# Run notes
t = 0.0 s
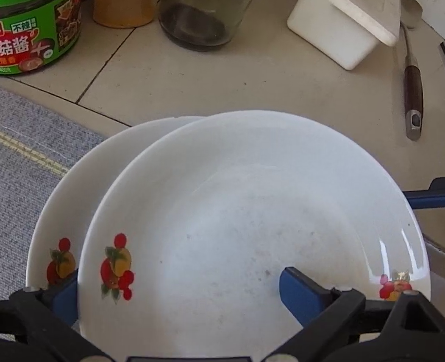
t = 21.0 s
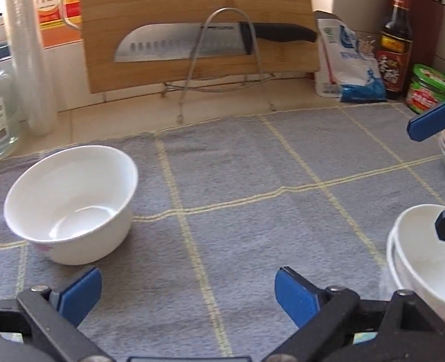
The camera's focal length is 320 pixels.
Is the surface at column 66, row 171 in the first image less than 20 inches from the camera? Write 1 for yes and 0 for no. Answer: 1
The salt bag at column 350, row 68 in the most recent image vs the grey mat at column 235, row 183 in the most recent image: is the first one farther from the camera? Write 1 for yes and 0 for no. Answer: 1
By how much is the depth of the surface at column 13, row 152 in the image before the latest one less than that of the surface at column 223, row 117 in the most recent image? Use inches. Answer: 10.8 inches
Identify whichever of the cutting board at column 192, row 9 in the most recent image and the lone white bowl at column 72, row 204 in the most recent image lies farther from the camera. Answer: the cutting board
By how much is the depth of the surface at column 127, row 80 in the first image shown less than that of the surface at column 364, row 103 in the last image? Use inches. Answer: 12.2 inches
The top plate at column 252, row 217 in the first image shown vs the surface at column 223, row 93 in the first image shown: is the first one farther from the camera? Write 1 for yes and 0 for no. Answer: 0
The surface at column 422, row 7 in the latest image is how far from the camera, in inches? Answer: 18.6 inches
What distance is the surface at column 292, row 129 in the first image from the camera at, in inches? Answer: 6.5 inches
